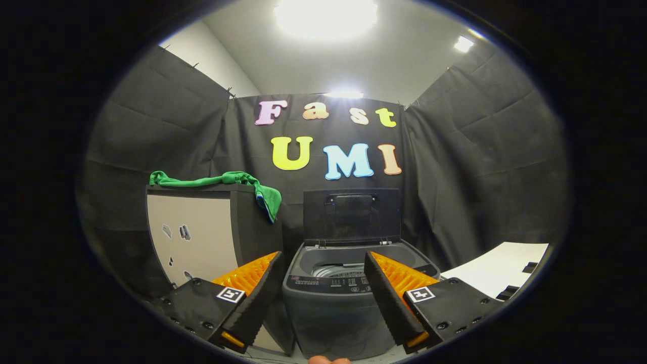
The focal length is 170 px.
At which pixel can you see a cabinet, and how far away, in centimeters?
(199, 237), 26.5 centimeters

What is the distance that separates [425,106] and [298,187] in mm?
1426

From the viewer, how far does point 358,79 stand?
2.192 meters

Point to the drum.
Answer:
[337,269]

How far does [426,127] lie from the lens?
3.872 ft

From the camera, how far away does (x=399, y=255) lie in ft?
1.667

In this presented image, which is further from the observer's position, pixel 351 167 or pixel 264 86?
pixel 264 86

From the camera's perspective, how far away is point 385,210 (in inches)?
23.26

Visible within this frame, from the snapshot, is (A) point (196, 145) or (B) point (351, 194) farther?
(A) point (196, 145)

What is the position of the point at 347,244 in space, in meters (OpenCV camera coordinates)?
(0.075, 0.236, 0.581)

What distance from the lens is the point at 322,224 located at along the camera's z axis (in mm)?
590

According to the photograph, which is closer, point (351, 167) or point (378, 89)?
point (351, 167)

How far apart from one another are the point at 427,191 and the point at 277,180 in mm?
1112

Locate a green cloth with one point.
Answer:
(270, 199)

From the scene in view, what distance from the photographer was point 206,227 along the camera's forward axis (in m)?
0.268

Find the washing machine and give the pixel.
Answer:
[328, 309]

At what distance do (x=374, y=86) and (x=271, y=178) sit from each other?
263.3cm

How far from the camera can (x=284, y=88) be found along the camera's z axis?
2515 millimetres

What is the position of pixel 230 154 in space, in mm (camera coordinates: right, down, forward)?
(-734, -303, 1087)

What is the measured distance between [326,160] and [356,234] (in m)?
0.790

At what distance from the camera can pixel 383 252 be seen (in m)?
0.538

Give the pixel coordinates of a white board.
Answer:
(498, 270)
